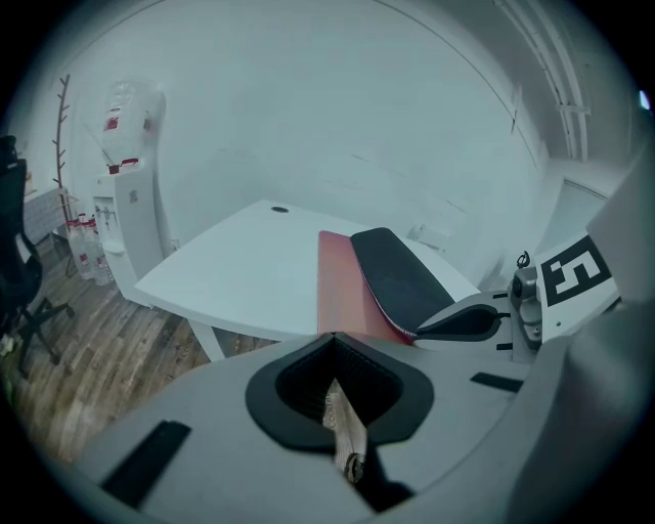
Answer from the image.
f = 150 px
Between the surface at x=392, y=169 and the surface at x=462, y=215, the nearer to the camera turns out to be the surface at x=392, y=169.
Of the two, the surface at x=398, y=161 and the surface at x=332, y=295, the one nearest the camera is the surface at x=332, y=295.
The image puts the surface at x=208, y=225 at a depth of seventy-three centimetres.
In camera coordinates, the surface at x=278, y=146 has a depth of sixty-two centimetres.
Seen from the camera, the surface at x=423, y=138 lies at a depth of sixty-six centimetres.
